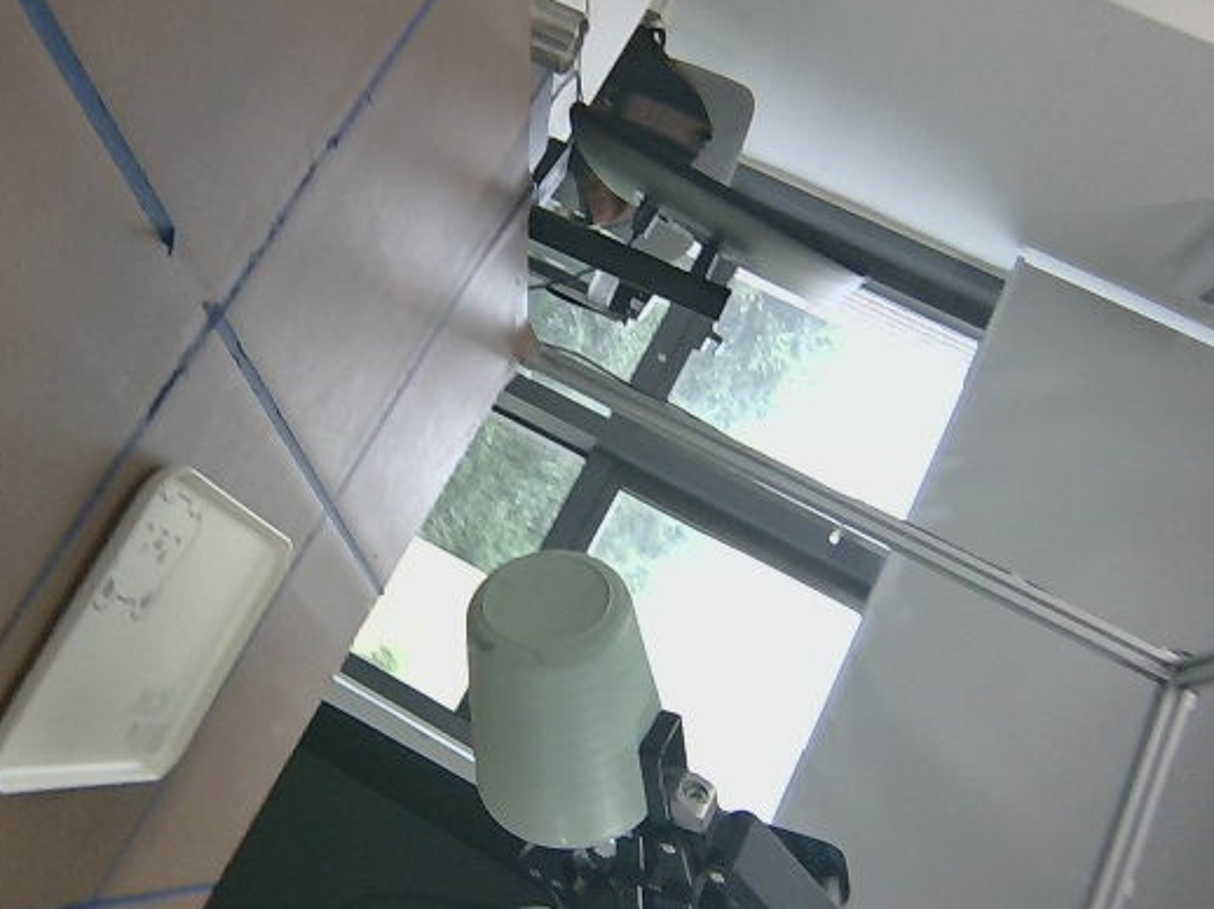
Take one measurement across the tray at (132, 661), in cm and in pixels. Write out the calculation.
Physical size ≈ 23.0 cm
Opposite edges: (57, 790), (236, 499)
Size in pixels = sqrt((236 - 57)^2 + (790 - 499)^2) = 342 px
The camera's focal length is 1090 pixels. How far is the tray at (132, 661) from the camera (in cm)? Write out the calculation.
Depth = focal length * physical size / size in pixels = 1090 * 23.0 / 342 = 73.3 cm
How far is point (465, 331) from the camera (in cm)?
118.6
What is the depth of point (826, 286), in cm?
112.3
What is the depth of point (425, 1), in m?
0.706
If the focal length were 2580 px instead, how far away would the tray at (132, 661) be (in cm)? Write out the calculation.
Depth = focal length * physical size / size in pixels = 2580 * 23.0 / 342 = 173.5 cm
